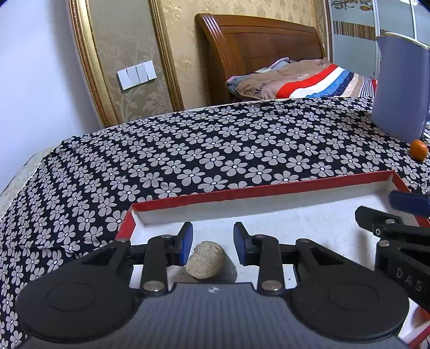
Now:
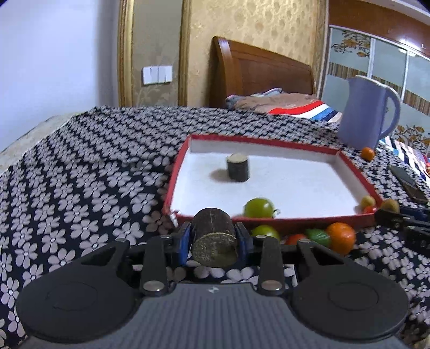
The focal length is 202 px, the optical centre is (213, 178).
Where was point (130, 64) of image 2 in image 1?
[101, 72]
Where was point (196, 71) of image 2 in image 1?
[185, 58]
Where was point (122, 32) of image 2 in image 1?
[81, 41]
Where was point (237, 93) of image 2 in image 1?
[238, 73]
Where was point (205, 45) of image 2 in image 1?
[188, 27]
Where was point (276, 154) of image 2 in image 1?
[291, 202]
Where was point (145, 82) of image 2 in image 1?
[124, 87]
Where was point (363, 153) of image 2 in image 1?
[414, 150]
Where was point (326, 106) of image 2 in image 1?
[342, 69]
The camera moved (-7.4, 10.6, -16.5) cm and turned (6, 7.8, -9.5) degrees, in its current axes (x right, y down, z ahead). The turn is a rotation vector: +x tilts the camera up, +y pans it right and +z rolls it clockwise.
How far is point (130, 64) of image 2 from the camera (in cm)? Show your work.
Match in image 1: (101, 72)
Lens distortion: too large to triangulate
Depth by eye ≈ 78.8 cm
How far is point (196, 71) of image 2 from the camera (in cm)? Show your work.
Match in image 1: (185, 58)
Lens distortion: too large to triangulate
Depth by eye ≈ 113.0 cm
